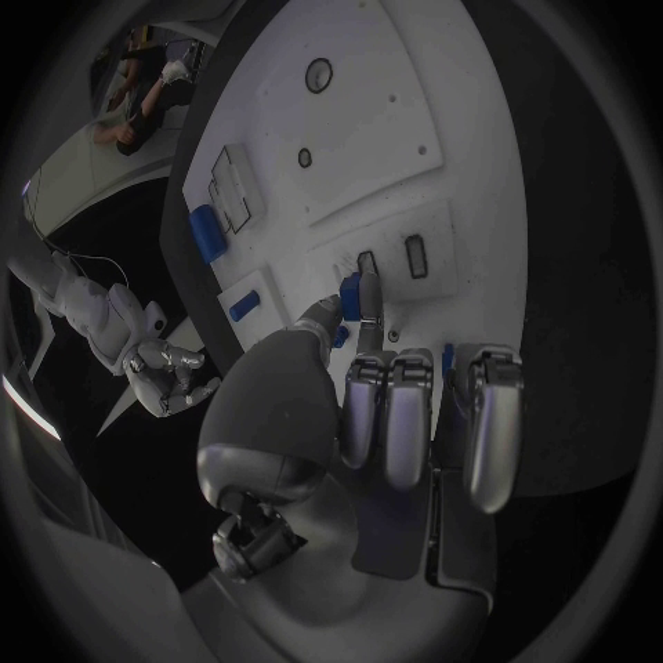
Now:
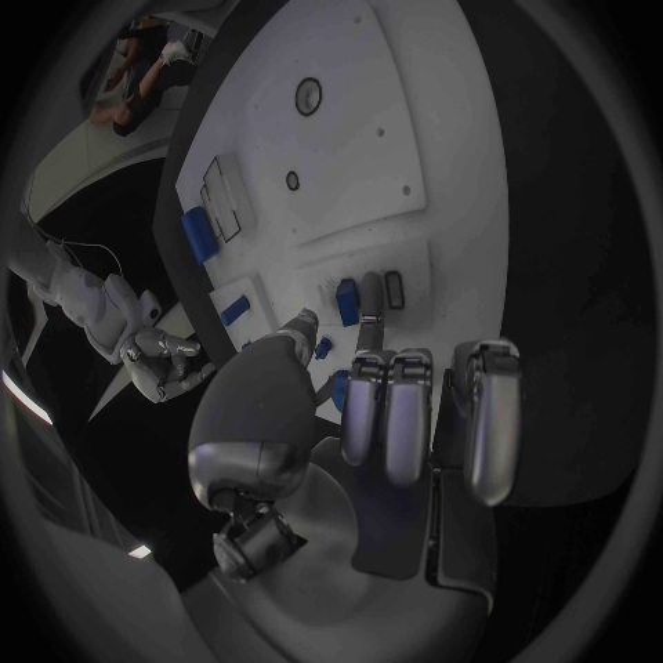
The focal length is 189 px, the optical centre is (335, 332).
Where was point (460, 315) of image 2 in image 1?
[485, 278]
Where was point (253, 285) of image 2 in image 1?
[263, 277]
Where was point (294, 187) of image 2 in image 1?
[307, 164]
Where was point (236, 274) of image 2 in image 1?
[245, 270]
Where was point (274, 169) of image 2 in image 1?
[285, 149]
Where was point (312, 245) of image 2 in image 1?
[326, 223]
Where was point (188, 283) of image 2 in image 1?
[195, 292]
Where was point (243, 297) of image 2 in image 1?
[253, 292]
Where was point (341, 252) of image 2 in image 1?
[357, 226]
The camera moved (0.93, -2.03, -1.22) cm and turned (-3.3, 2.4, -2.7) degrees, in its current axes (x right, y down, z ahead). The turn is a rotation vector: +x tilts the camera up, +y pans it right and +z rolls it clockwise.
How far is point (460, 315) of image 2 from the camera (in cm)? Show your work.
Same point in image 1: (485, 278)
Lens distortion: too large to triangulate
Estimated depth: about 11.5 cm
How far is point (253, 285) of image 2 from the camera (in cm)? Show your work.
Same point in image 1: (263, 277)
Lens distortion: too large to triangulate
Estimated depth: about 20.0 cm
